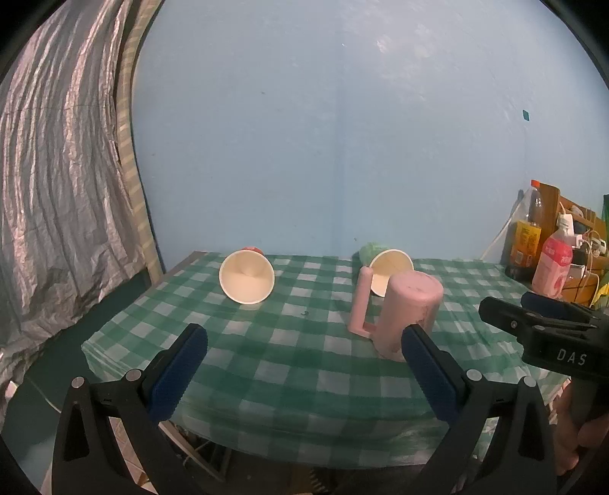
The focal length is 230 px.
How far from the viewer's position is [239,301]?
36.2 centimetres

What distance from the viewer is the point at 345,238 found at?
541mm

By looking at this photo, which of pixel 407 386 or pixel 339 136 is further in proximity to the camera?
pixel 339 136

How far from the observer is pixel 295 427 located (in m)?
0.175

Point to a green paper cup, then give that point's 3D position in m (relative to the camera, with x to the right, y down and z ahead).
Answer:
(386, 266), at (0.158, 0.018, 0.422)

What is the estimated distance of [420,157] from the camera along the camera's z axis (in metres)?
0.451

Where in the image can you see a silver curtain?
[50,190]

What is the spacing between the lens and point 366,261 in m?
0.413

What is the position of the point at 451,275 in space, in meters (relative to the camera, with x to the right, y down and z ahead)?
(0.348, 0.042, 0.468)

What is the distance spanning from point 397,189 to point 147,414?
0.549m

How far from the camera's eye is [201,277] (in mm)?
443

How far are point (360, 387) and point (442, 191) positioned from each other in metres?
0.477

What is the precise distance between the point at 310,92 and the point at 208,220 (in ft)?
1.277

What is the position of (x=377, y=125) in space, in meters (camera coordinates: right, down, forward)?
(0.162, -0.287, 0.434)

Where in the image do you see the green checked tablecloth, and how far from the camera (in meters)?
(289, 354), 0.266 meters

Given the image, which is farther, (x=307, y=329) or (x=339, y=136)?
(x=339, y=136)

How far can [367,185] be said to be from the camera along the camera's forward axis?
1.609 feet

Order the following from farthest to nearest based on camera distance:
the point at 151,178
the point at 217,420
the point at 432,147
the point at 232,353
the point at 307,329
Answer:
the point at 151,178, the point at 432,147, the point at 307,329, the point at 232,353, the point at 217,420

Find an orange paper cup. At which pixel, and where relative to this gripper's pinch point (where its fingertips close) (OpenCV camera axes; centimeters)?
(247,278), offset (-9.4, 0.2, 26.5)

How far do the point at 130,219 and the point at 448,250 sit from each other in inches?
32.71

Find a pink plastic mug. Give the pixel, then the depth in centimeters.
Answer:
(411,312), 22.4 centimeters

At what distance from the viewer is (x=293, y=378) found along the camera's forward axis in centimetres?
23.2
